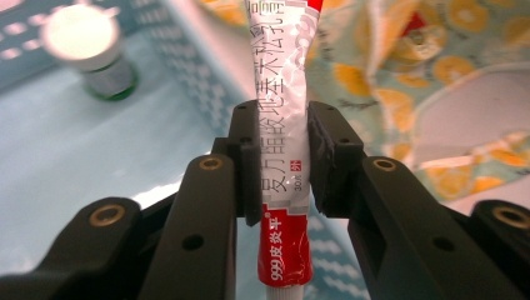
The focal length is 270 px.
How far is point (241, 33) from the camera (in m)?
0.238
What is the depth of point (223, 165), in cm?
7.3
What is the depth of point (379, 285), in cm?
6.3
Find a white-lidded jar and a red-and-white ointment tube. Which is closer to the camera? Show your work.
White-lidded jar: pixel (80, 30), depth ≈ 16.4 cm
Red-and-white ointment tube: pixel (284, 20), depth ≈ 8.4 cm
Comparison: 8.4 < 16.4
Answer: red-and-white ointment tube
